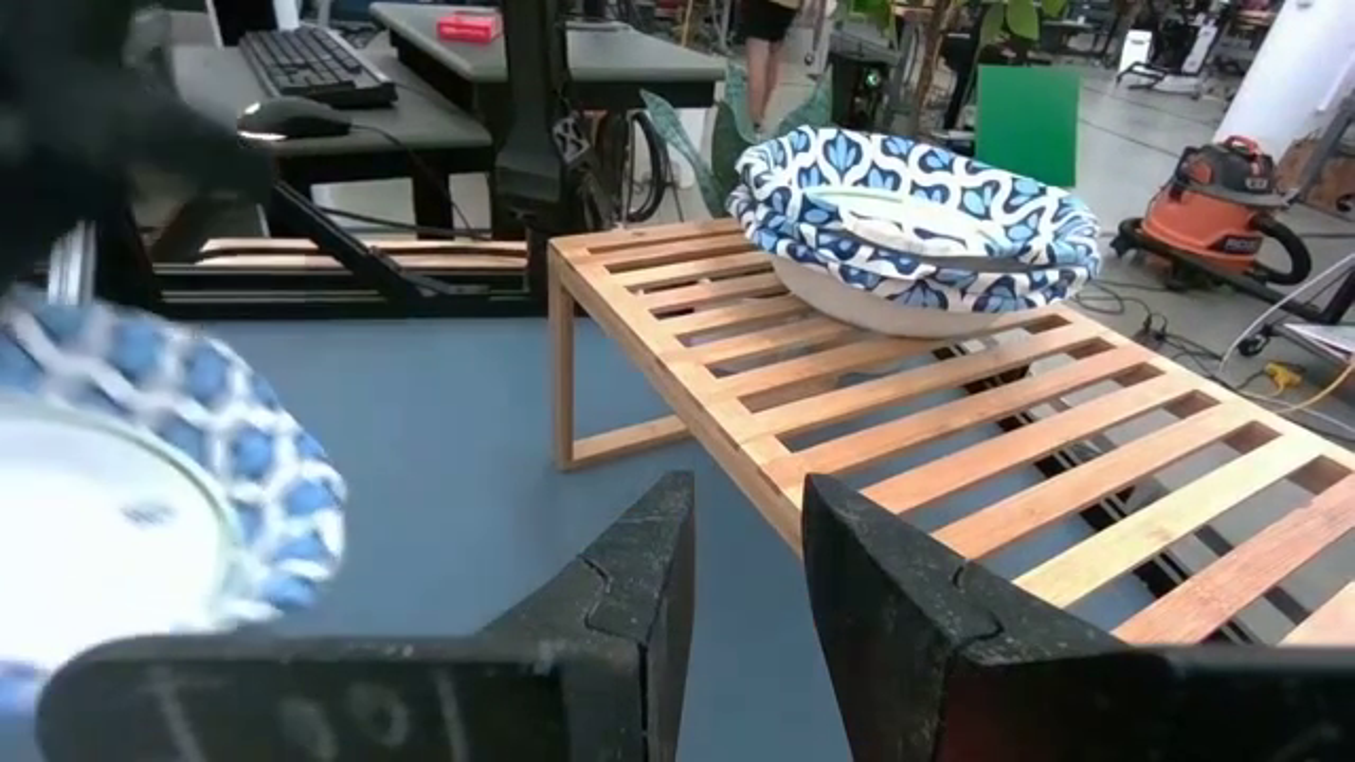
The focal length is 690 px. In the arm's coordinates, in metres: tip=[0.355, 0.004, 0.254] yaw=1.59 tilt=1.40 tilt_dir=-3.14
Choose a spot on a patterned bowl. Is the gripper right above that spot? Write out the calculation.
Patterned bowl: at (123, 369)
Going straight down, the gripper lands: below the picture
Gap right in the picture ≈ -0.224 m
Gap up in the picture ≈ 0.150 m
Picture right, in the arm's axes = (cos(yaw), sin(yaw)) = (cos(1.59), sin(1.59)) = (-0.019, 1.000)
Picture up, in the arm's axes = (-sin(yaw), cos(yaw)) = (-1.000, -0.019)
Move = gap right × picture right + gap up × picture up = -0.224 × (-0.019, 1.000) + 0.150 × (-1.000, -0.019) = (-0.146, -0.227) m
Goal = tip + move = (0.355, 0.004) + (-0.146, -0.227) = (0.209, -0.223) m
Length of the move = √((-0.146)² + (-0.227)²) = 0.270 m
Lined up (within 0.02 m)? 0.270 ≥ 0.02, so no
